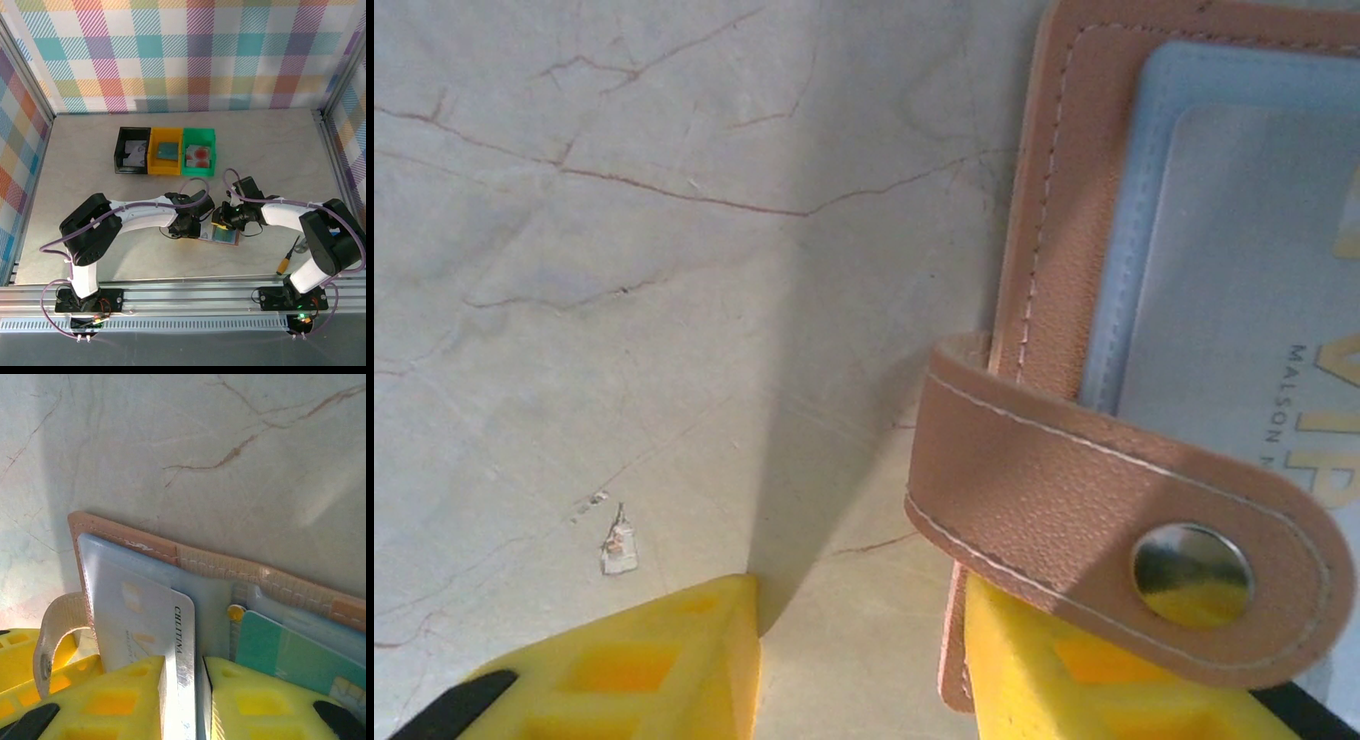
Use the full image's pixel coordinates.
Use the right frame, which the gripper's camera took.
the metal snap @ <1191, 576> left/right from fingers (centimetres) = 2.9 right
